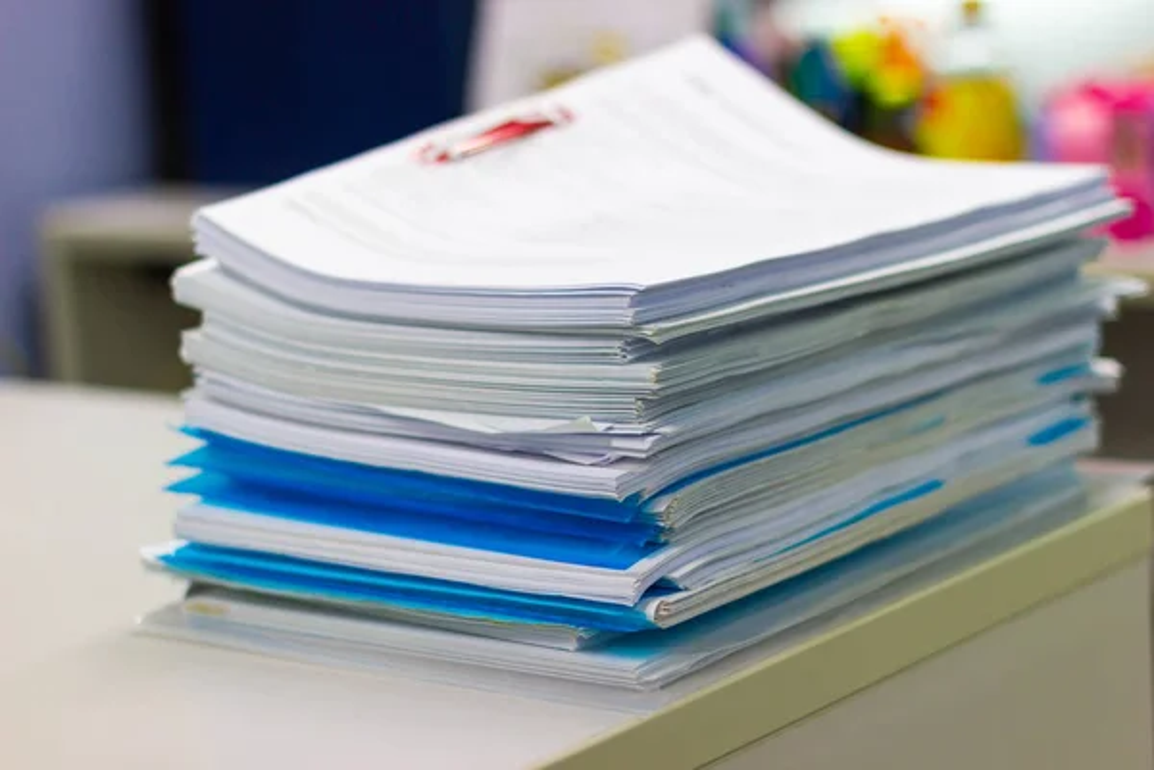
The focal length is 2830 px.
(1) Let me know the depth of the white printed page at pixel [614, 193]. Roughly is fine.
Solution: 107 centimeters
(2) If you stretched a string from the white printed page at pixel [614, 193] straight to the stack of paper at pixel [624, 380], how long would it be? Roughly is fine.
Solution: 16 centimeters
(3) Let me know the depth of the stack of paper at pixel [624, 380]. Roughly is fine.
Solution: 92 centimeters
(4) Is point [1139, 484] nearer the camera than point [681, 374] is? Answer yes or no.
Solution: no
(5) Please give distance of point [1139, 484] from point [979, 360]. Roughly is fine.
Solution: 12 centimeters
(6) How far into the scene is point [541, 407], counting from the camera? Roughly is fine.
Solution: 94 centimeters
